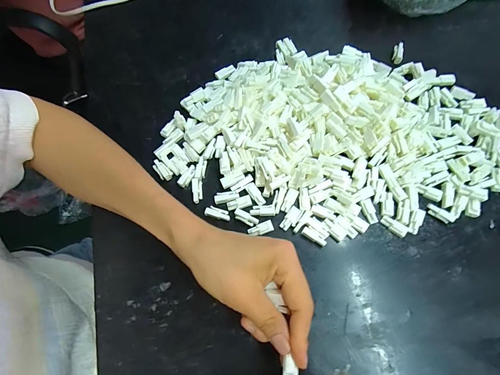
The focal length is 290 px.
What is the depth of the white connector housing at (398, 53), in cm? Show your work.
Edge pixels: (401, 41), (395, 64)
Physical size ~ 2.9 cm
Apparent size = sqrt((401 - 395)**2 + (64 - 41)**2) = 24 px
Depth = focal length * physical size / apparent size = 290 * 2.9 / 24 = 35.0 cm
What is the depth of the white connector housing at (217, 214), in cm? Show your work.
Edge pixels: (204, 210), (230, 217)
Physical size ~ 2.7 cm
Apparent size = sqrt((230 - 204)**2 + (217 - 210)**2) = 27 px
Depth = focal length * physical size / apparent size = 290 * 2.7 / 27 = 29.0 cm
